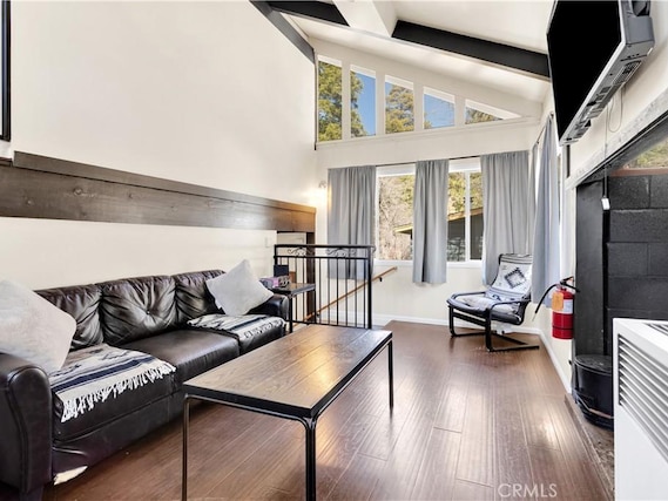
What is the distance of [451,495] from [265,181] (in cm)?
382

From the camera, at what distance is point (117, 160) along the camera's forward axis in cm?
279

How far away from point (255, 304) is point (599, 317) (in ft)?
8.71

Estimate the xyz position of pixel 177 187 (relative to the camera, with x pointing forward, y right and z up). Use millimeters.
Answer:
(3291, -1445, 587)

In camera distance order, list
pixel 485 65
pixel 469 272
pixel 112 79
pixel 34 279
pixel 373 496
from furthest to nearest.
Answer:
pixel 469 272, pixel 485 65, pixel 112 79, pixel 34 279, pixel 373 496

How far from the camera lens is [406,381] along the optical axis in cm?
304

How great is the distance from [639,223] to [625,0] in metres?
1.29

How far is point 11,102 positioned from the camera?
213 centimetres

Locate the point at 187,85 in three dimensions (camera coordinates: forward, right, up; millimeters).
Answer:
(3380, -1394, 1572)

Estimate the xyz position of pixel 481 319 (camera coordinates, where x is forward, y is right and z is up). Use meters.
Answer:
(4.16, 1.71, -0.80)

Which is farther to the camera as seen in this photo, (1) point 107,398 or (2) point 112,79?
(2) point 112,79

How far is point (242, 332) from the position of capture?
2.81m

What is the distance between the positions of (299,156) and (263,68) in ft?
4.23

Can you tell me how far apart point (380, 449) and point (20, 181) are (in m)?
2.70

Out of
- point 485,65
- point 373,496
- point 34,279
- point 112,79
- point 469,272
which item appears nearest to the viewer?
point 373,496

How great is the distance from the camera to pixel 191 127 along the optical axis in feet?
11.3

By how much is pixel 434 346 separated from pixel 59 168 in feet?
12.4

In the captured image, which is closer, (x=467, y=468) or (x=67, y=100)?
(x=467, y=468)

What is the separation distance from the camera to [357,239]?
5.44 metres

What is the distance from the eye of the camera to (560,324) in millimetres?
2568

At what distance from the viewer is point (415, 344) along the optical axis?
13.6 ft

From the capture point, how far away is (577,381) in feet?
7.73
